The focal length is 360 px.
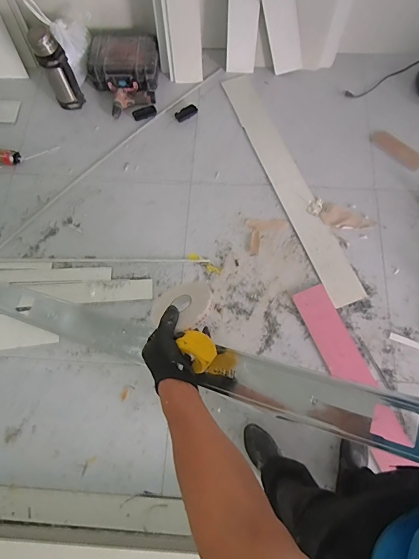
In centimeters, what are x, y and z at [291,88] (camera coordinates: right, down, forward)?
(35.2, -82.2, 154.8)

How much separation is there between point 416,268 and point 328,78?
2.976ft

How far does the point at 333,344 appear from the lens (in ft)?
4.14

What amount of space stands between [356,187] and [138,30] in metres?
1.09

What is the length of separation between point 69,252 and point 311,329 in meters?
0.93

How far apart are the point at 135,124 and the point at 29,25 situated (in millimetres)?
508

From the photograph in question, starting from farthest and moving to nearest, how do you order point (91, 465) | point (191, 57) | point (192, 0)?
1. point (191, 57)
2. point (192, 0)
3. point (91, 465)

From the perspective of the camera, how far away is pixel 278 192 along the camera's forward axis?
1451 millimetres

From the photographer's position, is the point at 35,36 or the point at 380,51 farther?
the point at 380,51

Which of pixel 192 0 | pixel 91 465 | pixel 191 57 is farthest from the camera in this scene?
pixel 191 57

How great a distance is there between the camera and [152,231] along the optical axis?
4.519ft

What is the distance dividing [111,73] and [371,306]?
1.34m

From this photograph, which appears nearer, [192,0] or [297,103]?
[192,0]

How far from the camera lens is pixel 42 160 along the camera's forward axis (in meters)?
1.44

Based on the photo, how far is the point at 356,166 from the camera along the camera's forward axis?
1.45 metres

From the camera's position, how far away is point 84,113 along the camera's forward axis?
1.47 m

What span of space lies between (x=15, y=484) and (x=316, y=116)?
68.76 inches

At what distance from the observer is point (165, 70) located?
59.02 inches

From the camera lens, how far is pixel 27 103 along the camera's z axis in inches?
57.04

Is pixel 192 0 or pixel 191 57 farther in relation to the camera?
pixel 191 57

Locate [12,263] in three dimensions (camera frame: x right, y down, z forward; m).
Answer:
(-0.712, -0.058, 1.294)

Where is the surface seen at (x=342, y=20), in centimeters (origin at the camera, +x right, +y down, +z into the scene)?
(51.5, -100.0, 138.5)

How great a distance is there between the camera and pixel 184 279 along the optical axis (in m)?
1.34
